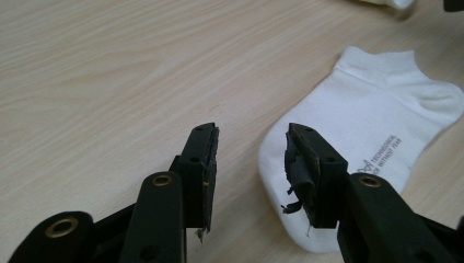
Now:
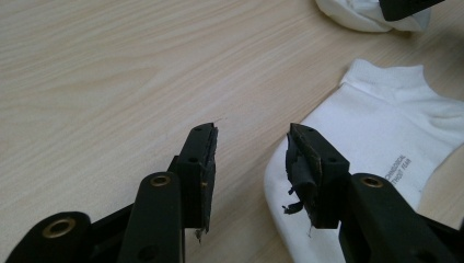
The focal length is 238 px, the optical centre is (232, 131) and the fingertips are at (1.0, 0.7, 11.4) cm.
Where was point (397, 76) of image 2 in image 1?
[389, 61]
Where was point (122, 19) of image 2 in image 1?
[124, 16]
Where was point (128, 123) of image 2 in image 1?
[132, 110]
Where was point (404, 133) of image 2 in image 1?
[395, 114]
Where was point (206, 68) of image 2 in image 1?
[204, 59]
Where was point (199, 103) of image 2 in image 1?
[198, 91]
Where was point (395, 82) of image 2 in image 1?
[386, 67]
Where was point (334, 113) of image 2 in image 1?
[326, 97]
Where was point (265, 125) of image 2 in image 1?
[260, 110]
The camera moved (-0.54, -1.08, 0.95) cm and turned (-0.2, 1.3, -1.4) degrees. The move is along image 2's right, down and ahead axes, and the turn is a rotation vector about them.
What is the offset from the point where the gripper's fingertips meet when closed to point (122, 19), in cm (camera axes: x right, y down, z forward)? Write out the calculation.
Same point in image 1: (124, 16)
Lens distortion: small
With the camera's turn undone = (124, 16) rotated by (0.2, -1.3, 1.4) degrees = (120, 11)
Disparity in y = 11 − 19 = -8 px, too small to triangulate
Depth by eye ≈ 19.1 cm
Right of the camera = (x − centre x) × depth / focal length = (122 − 232) × 19.1 / 238 = -8.8 cm
Down from the camera = (y − centre y) × depth / focal length = (19 − 131) × 19.1 / 238 = -9.0 cm
From the fingertips = (right, down, depth) − fingertips = (-8.8, -9.0, 19.1) − (1.0, 0.7, 11.4) = (-9.8, -9.7, 7.7) cm
Is that point where the fingertips would close? no
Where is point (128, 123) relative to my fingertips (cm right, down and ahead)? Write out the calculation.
Same point in image 1: (132, 110)
Lens distortion: small
With the camera's turn undone = (132, 110) rotated by (0.2, -1.3, 1.4) degrees = (126, 106)
Disparity in y = 106 − 123 = -17 px
Pixels from centre = 106 − 131 = -25 px
Depth = (focal length × move down − pixels from centre × move ahead) / disparity = (238 × (-1.08) − (-25) × 0.95) / (-17) = (-257.04 − (-23.75)) / (-17) = -233.29 / (-17) = 13.7 cm
Right of the camera = (x − centre x) × depth / focal length = (128 − 232) × 13.7 / 238 = -6.0 cm
Down from the camera = (y − centre y) × depth / focal length = (123 − 131) × 13.7 / 238 = -0.5 cm
From the fingertips = (right, down, depth) − fingertips = (-6.0, -0.5, 13.7) − (1.0, 0.7, 11.4) = (-7.0, -1.2, 2.3) cm
Is that point where the fingertips would close? no
